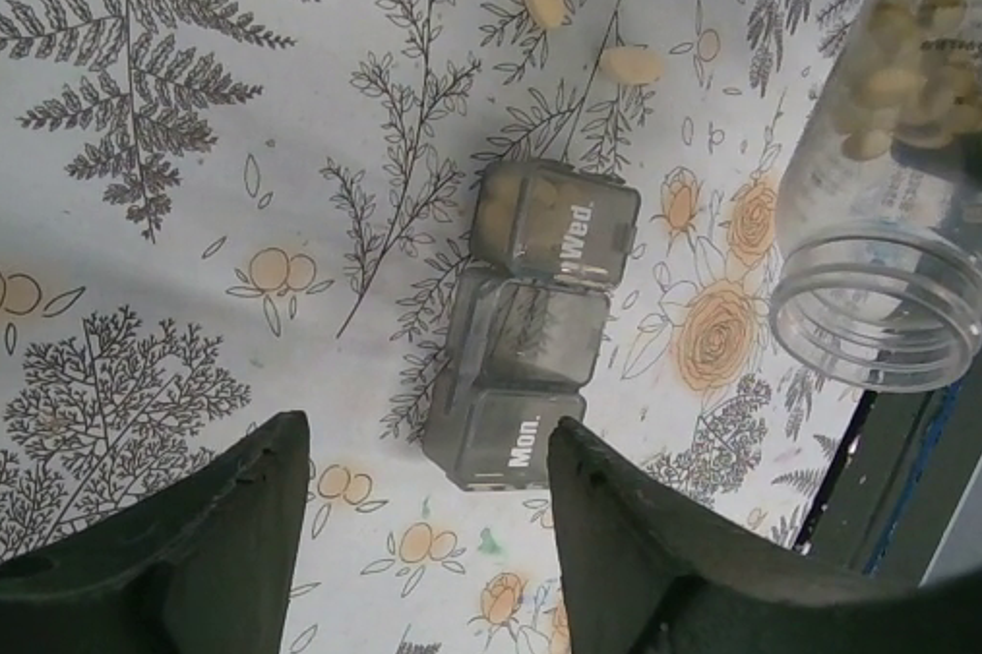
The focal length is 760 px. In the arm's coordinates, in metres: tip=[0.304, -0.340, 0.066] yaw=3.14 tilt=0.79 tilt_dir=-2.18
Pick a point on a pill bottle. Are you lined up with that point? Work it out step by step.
Pill bottle: pixel (917, 188)
Spot straight below the gripper: (326, 367)
Offset right in the picture ~ 0.079 m
Offset up in the picture ~ 0.049 m
Picture right, in the arm's axes = (cos(yaw), sin(yaw)) = (cos(3.14), sin(3.14)) = (-1.000, 0.002)
Picture up, in the arm's axes = (-sin(yaw), cos(yaw)) = (-0.002, -1.000)
Move = offset right * picture right + offset up * picture up = 0.079 * (-1.000, 0.002) + 0.049 * (-0.002, -1.000) = (-0.079, -0.049) m
Goal = tip + move = (0.304, -0.340) + (-0.079, -0.049) = (0.225, -0.389) m
Length of the move = sqrt((-0.079)**2 + (-0.049)**2) = 0.093 m
Lined up (within 0.02 m)? 0.093 >= 0.02, so no
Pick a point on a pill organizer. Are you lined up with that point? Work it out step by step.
Pill organizer: pixel (551, 221)
Spot straight below the gripper: (326, 367)
Offset right in the picture ~ 0.050 m
Offset up in the picture ~ 0.038 m
Picture right, in the arm's axes = (cos(yaw), sin(yaw)) = (cos(3.14), sin(3.14)) = (-1.000, 0.002)
Picture up, in the arm's axes = (-sin(yaw), cos(yaw)) = (-0.002, -1.000)
Move = offset right * picture right + offset up * picture up = 0.050 * (-1.000, 0.002) + 0.038 * (-0.002, -1.000) = (-0.050, -0.038) m
Goal = tip + move = (0.304, -0.340) + (-0.050, -0.038) = (0.254, -0.378) m
Length of the move = sqrt((-0.050)**2 + (-0.038)**2) = 0.063 m
Lined up (within 0.02 m)? 0.063 >= 0.02, so no
